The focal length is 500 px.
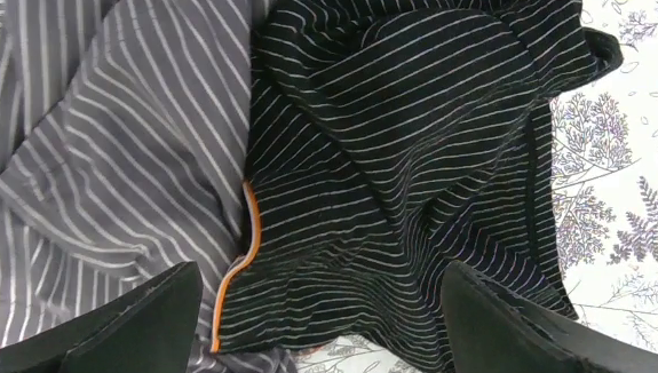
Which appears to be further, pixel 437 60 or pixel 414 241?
pixel 414 241

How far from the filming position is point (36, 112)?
0.186 m

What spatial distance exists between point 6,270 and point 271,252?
4.45 inches

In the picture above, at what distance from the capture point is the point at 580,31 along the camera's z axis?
0.605ft

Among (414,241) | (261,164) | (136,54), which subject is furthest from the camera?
(414,241)

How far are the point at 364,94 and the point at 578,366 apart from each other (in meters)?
0.118

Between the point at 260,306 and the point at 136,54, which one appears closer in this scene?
the point at 136,54

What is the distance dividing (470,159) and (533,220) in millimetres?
90

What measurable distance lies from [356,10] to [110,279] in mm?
139

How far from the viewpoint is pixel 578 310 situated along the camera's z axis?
0.960 ft

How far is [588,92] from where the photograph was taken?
25.8cm

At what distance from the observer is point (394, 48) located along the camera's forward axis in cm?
17.0

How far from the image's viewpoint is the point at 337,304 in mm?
229

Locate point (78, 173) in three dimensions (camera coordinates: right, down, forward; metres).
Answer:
(-0.091, -0.005, 0.177)

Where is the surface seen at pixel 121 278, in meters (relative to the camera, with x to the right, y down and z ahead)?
(-0.081, 0.036, 0.190)

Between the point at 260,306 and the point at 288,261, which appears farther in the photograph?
the point at 260,306

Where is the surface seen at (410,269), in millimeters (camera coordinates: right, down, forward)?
(34, 35, 206)

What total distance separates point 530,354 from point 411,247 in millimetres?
125

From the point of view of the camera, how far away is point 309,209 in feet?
0.566

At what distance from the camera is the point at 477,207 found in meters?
0.254

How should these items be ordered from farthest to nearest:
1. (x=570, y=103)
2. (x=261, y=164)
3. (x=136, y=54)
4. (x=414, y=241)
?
(x=570, y=103) → (x=414, y=241) → (x=261, y=164) → (x=136, y=54)

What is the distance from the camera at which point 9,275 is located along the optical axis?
0.638 feet
